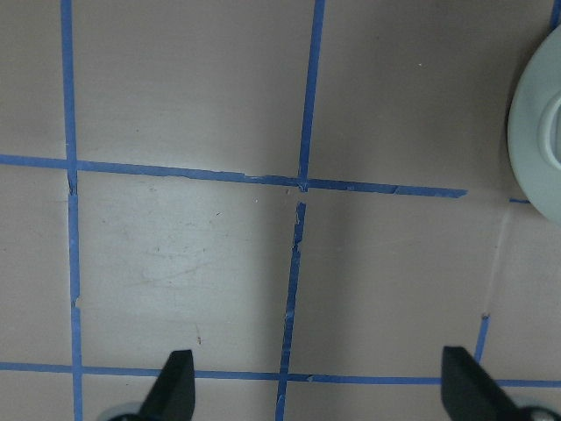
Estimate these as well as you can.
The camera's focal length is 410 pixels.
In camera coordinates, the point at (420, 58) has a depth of 16 in.
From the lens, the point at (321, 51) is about 16 in away.
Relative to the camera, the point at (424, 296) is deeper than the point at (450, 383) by 13 in.
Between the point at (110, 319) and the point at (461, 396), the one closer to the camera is the point at (461, 396).
